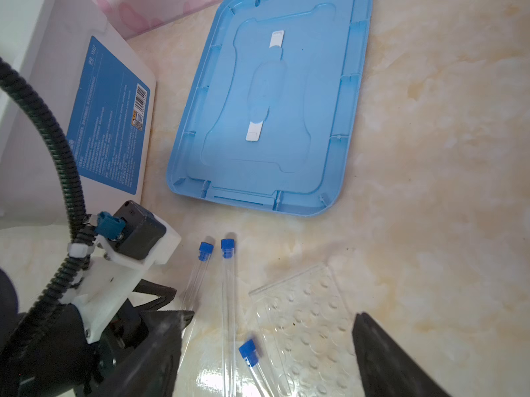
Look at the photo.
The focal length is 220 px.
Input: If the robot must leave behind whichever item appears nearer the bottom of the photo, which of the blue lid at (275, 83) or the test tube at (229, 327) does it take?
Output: the blue lid
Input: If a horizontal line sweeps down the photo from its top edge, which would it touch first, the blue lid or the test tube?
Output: the blue lid
